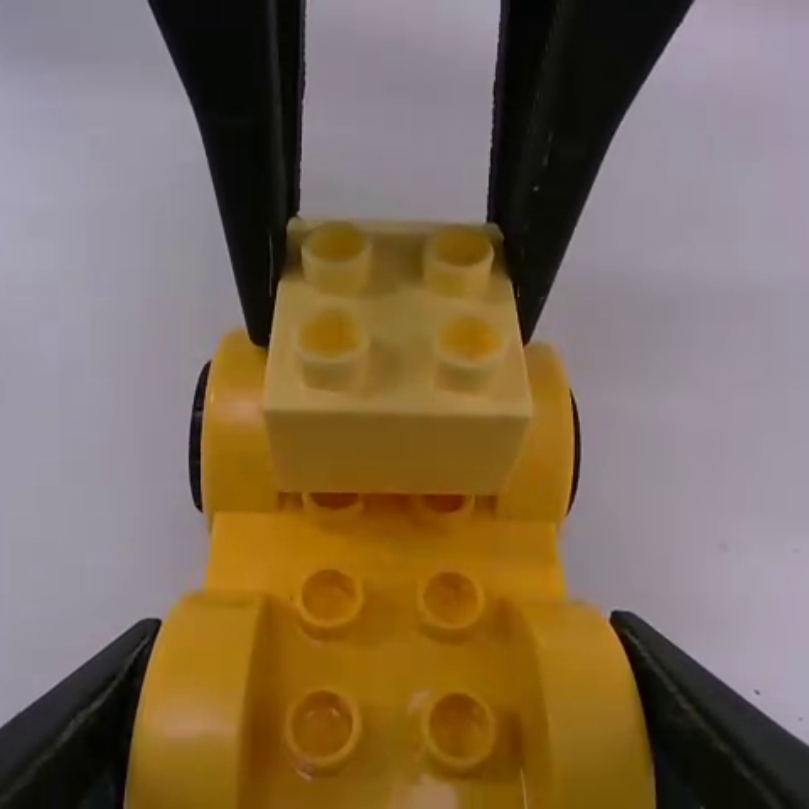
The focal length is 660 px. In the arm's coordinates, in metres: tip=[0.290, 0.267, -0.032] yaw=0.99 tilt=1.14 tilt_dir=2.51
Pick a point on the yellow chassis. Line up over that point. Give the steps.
Yellow chassis: pixel (383, 558)
Going straight down, the gripper lands at: (389, 654)
Gap right in the image ~ -0.001 m
Gap up in the image ~ 0.011 m
Image right, in the arm's axes = (cos(yaw), sin(yaw)) = (cos(0.99), sin(0.99)) = (0.549, 0.836)
Image up, in the arm's axes = (-sin(yaw), cos(yaw)) = (-0.836, 0.549)
Move = gap right * image right + gap up * image up = -0.001 * (0.549, 0.836) + 0.011 * (-0.836, 0.549) = (-0.010, 0.005) m
Target = tip + move = (0.290, 0.267) + (-0.010, 0.005) = (0.280, 0.272) m
Length of the move = sqrt((-0.010)**2 + 0.005**2) = 0.011 m
Lined up already (within 0.02 m)? 0.011 < 0.02, so yes
